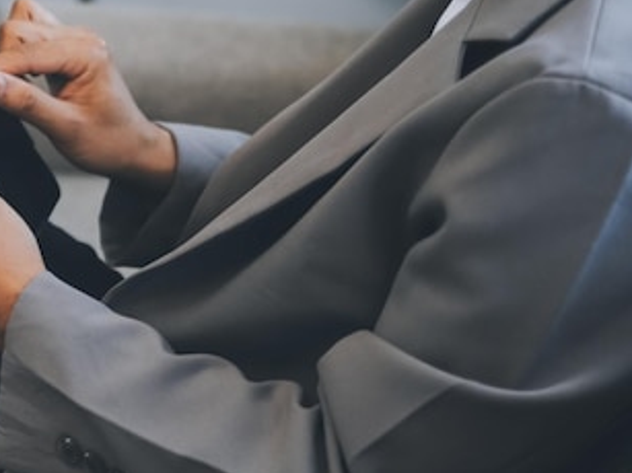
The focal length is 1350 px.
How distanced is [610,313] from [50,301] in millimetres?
302

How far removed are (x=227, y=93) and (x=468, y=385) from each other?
983 millimetres

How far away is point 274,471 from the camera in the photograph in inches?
27.0

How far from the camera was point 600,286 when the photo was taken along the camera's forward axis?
0.63m

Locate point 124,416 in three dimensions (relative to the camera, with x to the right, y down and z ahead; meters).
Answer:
(-0.10, 0.10, 0.71)

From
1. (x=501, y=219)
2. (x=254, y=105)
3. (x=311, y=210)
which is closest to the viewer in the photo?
(x=501, y=219)

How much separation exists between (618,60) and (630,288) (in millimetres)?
108

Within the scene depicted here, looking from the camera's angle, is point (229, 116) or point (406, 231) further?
point (229, 116)

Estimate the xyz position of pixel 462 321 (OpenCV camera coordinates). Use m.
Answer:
(0.07, 0.04, 0.65)

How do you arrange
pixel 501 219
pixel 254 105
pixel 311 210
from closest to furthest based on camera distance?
pixel 501 219
pixel 311 210
pixel 254 105

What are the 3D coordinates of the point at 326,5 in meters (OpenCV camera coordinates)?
(0.02, -0.36, 2.13)

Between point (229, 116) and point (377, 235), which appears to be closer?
point (377, 235)

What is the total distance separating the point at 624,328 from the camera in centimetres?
65

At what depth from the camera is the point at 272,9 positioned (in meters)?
2.13

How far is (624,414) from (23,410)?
12.8 inches

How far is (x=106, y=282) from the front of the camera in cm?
105

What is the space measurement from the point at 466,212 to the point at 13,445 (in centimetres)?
30

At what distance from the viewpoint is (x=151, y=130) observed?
3.56ft

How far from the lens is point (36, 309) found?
29.1 inches

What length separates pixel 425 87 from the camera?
0.77 metres

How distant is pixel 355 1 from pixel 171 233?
111 cm

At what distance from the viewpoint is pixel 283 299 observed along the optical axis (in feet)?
2.54

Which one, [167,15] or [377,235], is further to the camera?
[167,15]
